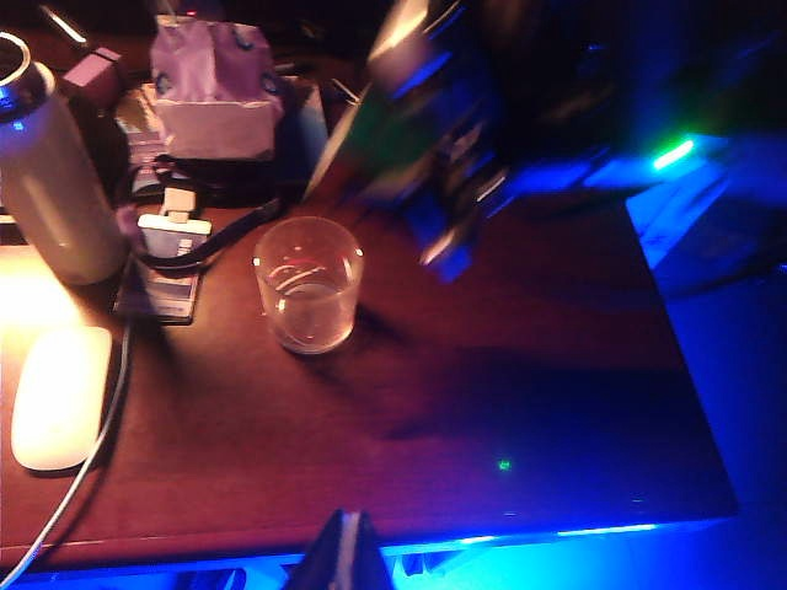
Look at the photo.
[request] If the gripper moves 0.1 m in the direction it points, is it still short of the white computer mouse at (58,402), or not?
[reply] yes
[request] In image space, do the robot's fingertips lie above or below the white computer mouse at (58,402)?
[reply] below
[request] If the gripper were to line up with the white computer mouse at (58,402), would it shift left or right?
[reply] left
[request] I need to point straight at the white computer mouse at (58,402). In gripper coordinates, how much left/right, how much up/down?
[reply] left 0.246 m / down 0.187 m
